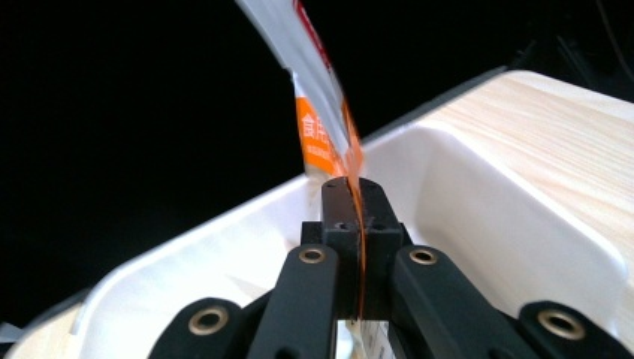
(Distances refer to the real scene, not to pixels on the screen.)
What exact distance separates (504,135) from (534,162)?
42 millimetres

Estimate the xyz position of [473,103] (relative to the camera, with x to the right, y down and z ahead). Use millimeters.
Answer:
(167, -80, 345)

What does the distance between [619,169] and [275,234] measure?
25.3cm

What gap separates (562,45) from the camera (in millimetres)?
984

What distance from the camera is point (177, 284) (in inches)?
8.33

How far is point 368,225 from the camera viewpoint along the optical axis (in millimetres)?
82

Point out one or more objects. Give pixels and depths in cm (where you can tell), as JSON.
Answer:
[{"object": "white tray", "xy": [522, 225], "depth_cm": 15.7}, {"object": "orange packet", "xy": [322, 112]}]

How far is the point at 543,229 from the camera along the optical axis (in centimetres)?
14.3

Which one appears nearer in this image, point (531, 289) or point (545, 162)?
point (531, 289)

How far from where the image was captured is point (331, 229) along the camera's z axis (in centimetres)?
8.0

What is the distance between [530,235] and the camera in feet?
0.506

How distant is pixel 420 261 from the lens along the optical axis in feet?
0.228

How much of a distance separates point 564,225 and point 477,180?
2.07 inches

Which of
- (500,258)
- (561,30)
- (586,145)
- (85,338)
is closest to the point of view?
(85,338)

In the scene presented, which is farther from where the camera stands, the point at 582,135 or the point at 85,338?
the point at 582,135

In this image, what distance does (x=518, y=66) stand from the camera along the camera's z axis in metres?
1.087

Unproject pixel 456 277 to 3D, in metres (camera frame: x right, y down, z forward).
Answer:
(0.028, 0.019, 0.064)

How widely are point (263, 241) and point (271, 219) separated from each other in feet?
0.060
